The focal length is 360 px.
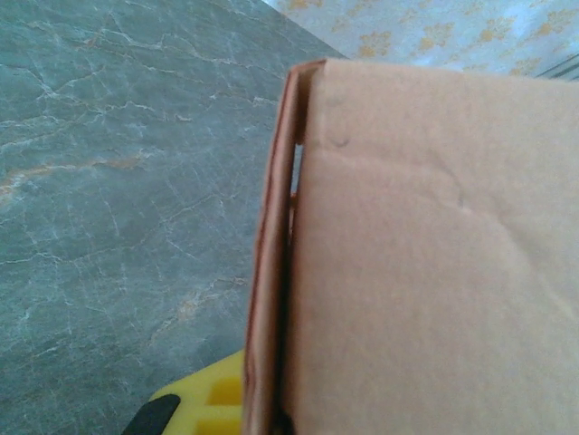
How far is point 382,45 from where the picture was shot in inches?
20.20

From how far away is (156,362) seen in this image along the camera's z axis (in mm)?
196

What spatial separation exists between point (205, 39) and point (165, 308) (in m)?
0.239

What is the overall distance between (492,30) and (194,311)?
0.578 m

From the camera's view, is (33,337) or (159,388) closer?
(33,337)

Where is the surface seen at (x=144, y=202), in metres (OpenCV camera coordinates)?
(-0.089, -0.010, 0.223)

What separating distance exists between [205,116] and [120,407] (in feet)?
0.681

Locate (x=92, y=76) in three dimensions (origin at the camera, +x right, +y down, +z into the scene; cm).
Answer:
(-12.5, -9.2, 22.9)

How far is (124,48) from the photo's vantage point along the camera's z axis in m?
0.253

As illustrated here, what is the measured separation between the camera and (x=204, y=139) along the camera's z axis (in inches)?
10.88

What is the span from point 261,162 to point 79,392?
20.9 cm

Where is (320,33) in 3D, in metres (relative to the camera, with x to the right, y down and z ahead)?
(0.047, -0.246, 0.472)

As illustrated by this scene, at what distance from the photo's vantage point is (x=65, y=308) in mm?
175

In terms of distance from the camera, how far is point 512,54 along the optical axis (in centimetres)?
58.2

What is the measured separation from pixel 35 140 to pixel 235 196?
0.132 meters

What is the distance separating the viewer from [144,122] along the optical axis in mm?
244

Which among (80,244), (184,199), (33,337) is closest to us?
(33,337)

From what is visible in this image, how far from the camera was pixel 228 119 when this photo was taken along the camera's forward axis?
302mm

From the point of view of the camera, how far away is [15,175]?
0.592 ft

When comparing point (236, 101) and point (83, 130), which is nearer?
point (83, 130)

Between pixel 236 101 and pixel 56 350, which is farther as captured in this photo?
pixel 236 101

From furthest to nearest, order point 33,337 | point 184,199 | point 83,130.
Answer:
point 184,199 > point 83,130 > point 33,337

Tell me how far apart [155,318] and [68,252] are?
5.9 cm
